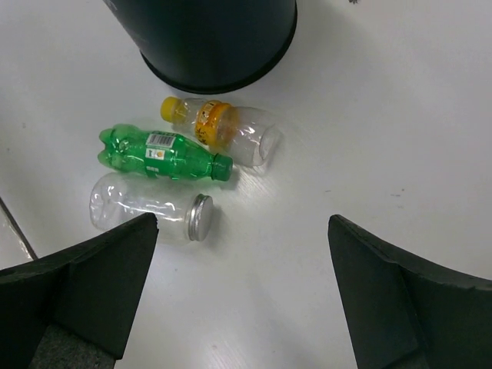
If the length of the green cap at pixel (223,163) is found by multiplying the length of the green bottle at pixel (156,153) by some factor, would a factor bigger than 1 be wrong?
Yes.

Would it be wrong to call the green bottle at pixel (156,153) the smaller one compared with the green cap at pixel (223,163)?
Yes.

